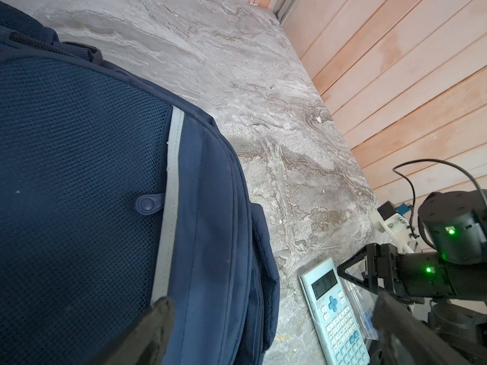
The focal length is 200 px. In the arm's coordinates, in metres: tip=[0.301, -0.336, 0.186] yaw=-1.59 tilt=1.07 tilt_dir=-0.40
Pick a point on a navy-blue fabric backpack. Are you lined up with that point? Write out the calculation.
Navy-blue fabric backpack: at (124, 219)
Where the gripper would land if lowered straight down: (208, 305)
Error right in the image ≈ -0.068 m
Error up in the image ≈ 0.050 m
Image right, in the arm's axes = (cos(yaw), sin(yaw)) = (cos(-1.59), sin(-1.59)) = (-0.019, -1.000)
Image up, in the arm's axes = (-sin(yaw), cos(yaw)) = (1.000, -0.019)
Move = error right · image right + error up · image up = -0.068 · (-0.019, -1.000) + 0.050 · (1.000, -0.019) = (0.051, 0.067) m
Goal = tip + move = (0.301, -0.336) + (0.051, 0.067) = (0.352, -0.269) m
Length of the move = √(0.051² + 0.067²) = 0.084 m
Lined up (within 0.02 m)? 0.084 ≥ 0.02, so no
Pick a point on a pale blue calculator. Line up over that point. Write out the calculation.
Pale blue calculator: at (330, 308)
Where the gripper would land if lowered straight down: (208, 305)
Error right in the image ≈ 0.218 m
Error up in the image ≈ -0.006 m
Image right, in the arm's axes = (cos(yaw), sin(yaw)) = (cos(-1.59), sin(-1.59)) = (-0.019, -1.000)
Image up, in the arm's axes = (-sin(yaw), cos(yaw)) = (1.000, -0.019)
Move = error right · image right + error up · image up = 0.218 · (-0.019, -1.000) + (-0.006) · (1.000, -0.019) = (-0.010, -0.218) m
Goal = tip + move = (0.301, -0.336) + (-0.010, -0.218) = (0.291, -0.554) m
Length of the move = √((-0.010)² + (-0.218)²) = 0.218 m
Lined up before moving (within 0.02 m)? 0.218 ≥ 0.02, so no
